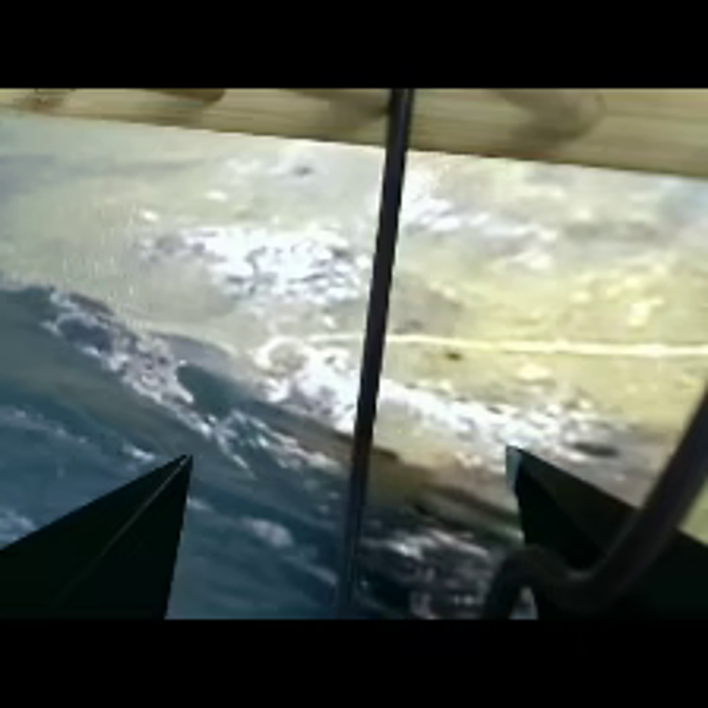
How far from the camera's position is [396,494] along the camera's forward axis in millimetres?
155

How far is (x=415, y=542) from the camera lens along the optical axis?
14.8cm

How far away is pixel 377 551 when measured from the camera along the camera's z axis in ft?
0.527

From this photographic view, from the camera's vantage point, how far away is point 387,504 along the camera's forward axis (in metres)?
0.157

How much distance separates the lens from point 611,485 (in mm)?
146

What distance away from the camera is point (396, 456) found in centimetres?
16.0
